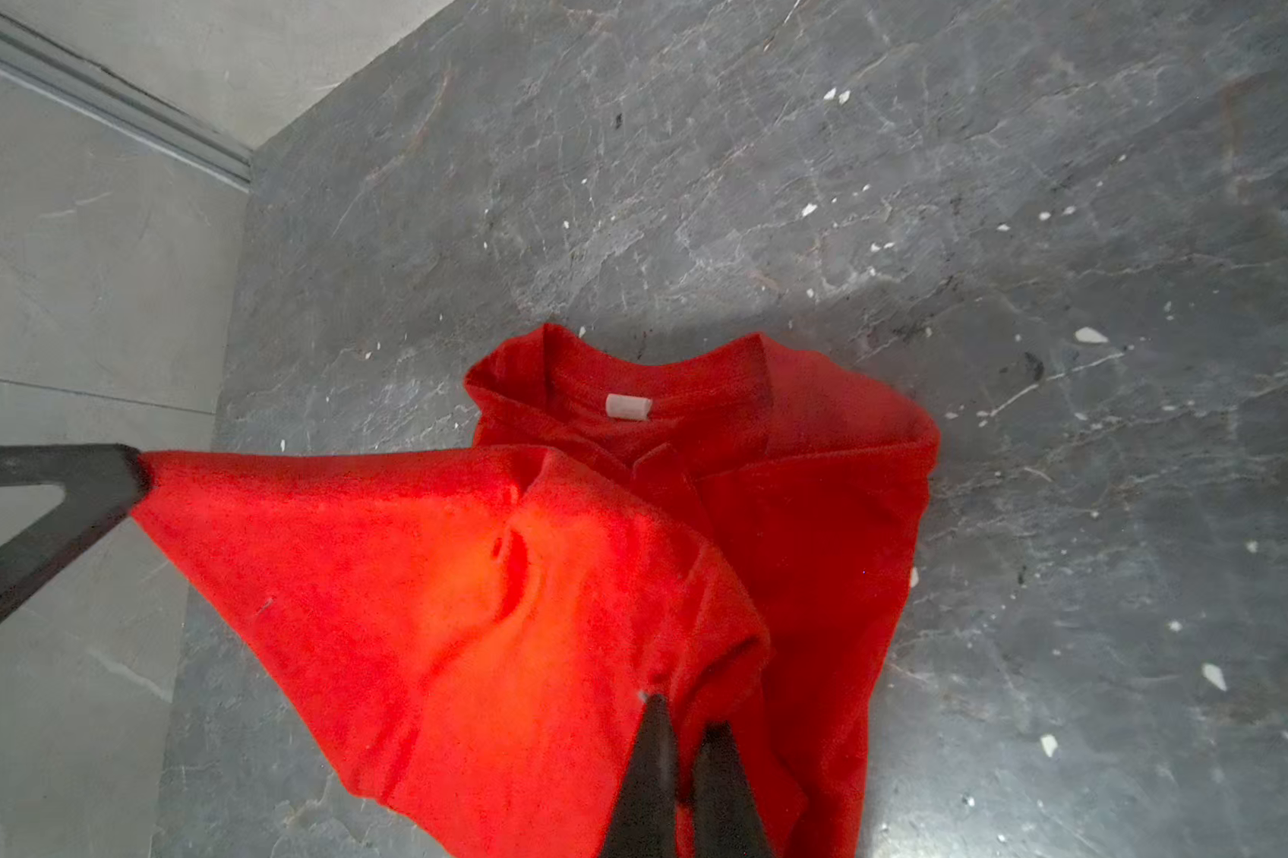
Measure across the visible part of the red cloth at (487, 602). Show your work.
Physical size ≈ 23.7 cm
Edge pixels: (201, 589), (896, 622)
Size in the image = sqrt((896 - 201)^2 + (622 - 589)^2) = 696 px
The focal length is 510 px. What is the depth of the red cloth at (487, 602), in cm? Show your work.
Distance = focal length * physical size / size in the image = 510 * 23.7 / 696 = 17.4 cm
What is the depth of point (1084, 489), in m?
0.17
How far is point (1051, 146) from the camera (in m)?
0.20
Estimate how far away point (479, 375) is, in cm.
28.9
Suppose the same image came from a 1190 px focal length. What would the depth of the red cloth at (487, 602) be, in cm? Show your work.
Distance = focal length * physical size / size in the image = 1190 * 23.7 / 696 = 40.5 cm
